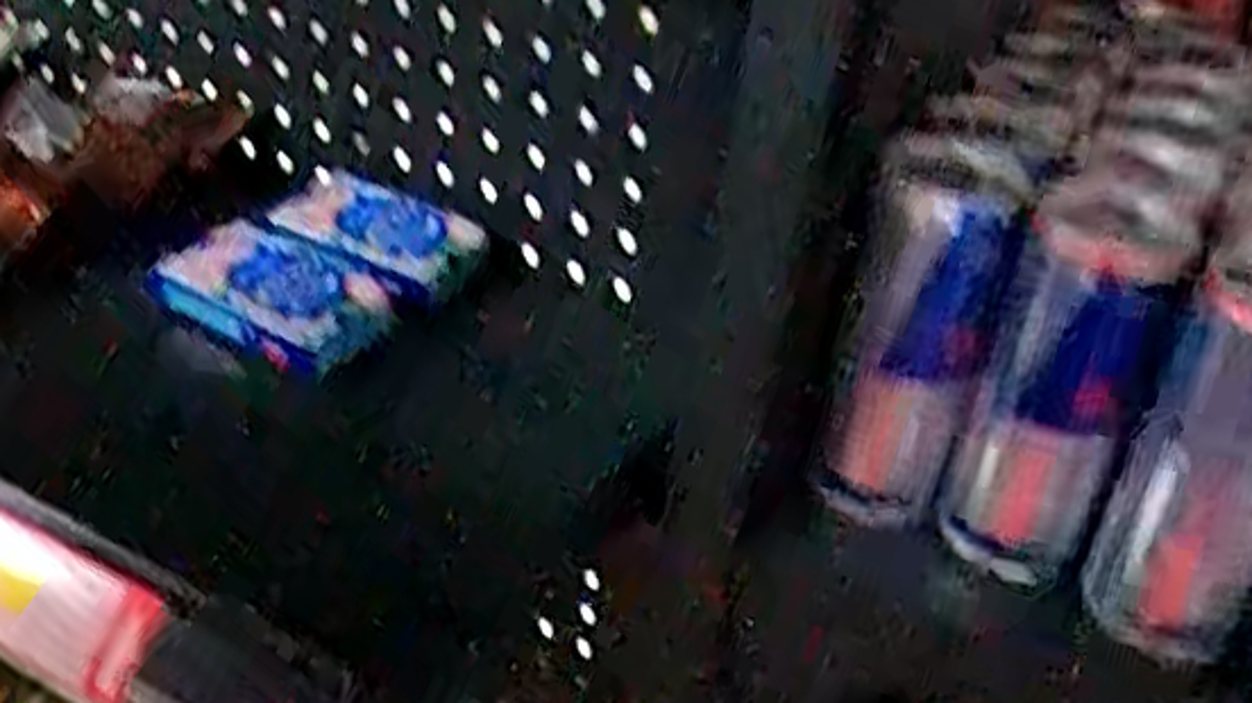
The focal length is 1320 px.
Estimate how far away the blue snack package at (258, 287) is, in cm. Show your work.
Endpoints: (165, 254), (373, 344)
Real size ~ 9.6 cm
Apparent size = sqrt((373 - 165)**2 + (344 - 254)**2) = 227 px
Depth = focal length * real size / apparent size = 1320 * 9.6 / 227 = 55.8 cm
